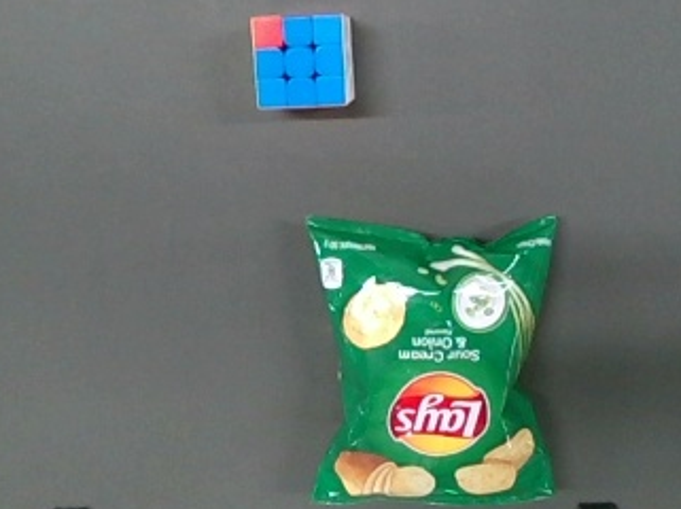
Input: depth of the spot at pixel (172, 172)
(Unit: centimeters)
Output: Approximately 56.9 cm.
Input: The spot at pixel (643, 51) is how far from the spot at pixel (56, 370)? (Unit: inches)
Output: My estimate is 18.3 in.
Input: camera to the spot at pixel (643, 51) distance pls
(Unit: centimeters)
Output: The camera is 52.4 cm from the spot at pixel (643, 51).
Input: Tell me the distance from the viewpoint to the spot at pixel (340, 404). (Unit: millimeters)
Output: The depth is 602 mm.
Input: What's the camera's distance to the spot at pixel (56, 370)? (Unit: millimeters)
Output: 607 mm, roughly.
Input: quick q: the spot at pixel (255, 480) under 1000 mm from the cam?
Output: Yes
